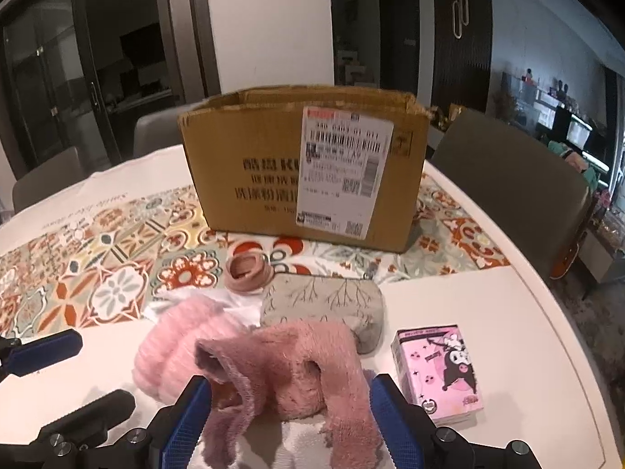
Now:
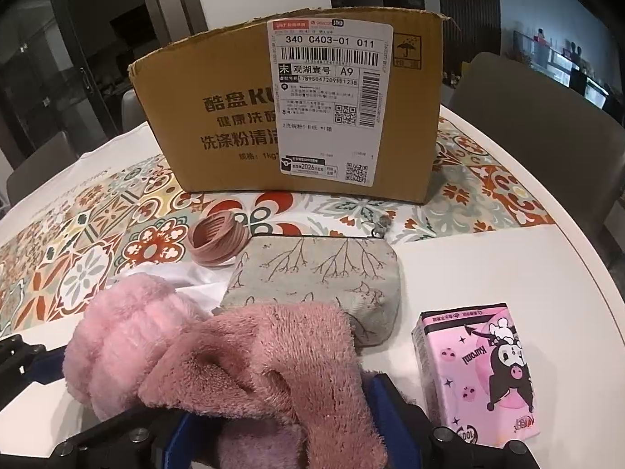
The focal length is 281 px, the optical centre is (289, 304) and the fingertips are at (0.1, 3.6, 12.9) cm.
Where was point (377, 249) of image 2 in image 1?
[367, 287]
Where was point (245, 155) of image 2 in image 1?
[269, 207]
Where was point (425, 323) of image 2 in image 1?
[399, 337]
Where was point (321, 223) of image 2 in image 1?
[325, 266]
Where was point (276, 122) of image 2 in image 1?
[298, 185]
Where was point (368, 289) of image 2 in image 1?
[362, 314]
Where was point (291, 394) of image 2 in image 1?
[322, 375]
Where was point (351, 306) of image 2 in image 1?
[351, 325]
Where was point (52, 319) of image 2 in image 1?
[86, 326]
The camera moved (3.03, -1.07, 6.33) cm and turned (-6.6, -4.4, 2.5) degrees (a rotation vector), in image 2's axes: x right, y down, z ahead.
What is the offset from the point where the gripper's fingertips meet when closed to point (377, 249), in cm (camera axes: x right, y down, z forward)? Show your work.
Same point in image 1: (367, 287)
Lens distortion: too large to triangulate
Depth by eye ≈ 16.5 cm
Right of the camera ≈ 5.4 cm
Down from the camera ≈ -3.4 cm
Offset = (right, down, depth) - fingertips = (5.4, -3.4, 16.5) - (0.1, 3.6, 12.9) = (5.3, -7.0, 3.6) cm
Between the fingers? no
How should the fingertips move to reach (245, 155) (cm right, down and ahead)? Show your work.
Same point in image 1: (269, 207)
Lens distortion: too large to triangulate
Depth by eye ≈ 19.9 cm
Right of the camera ≈ -3.6 cm
Down from the camera ≈ -11.8 cm
Offset = (right, down, depth) - fingertips = (-3.6, -11.8, 19.9) - (0.1, 3.6, 12.9) = (-3.7, -15.4, 7.0) cm
Between the fingers? no
